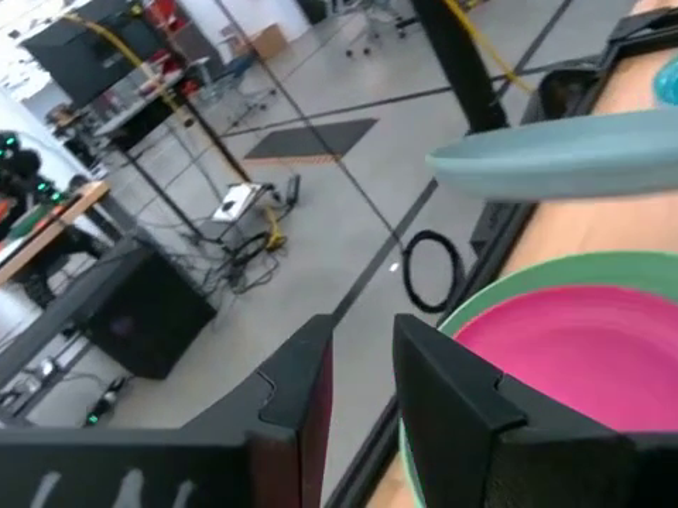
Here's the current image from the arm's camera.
nearer the camera? point 428,148 or point 281,133 point 428,148
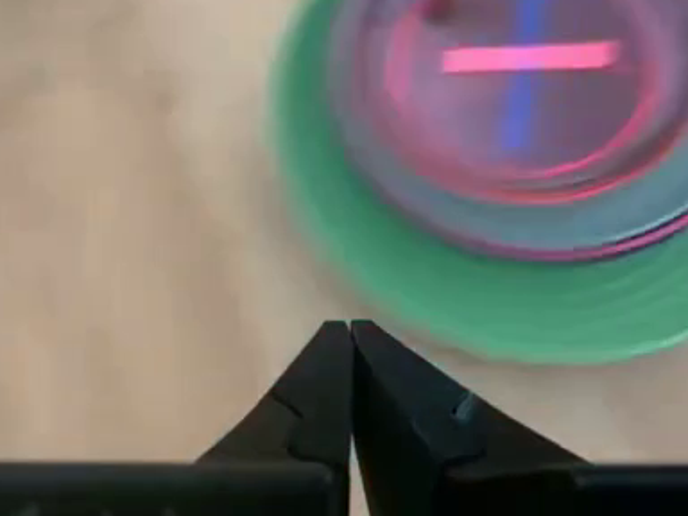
nearer the camera? point 300,371 or point 51,104 point 300,371
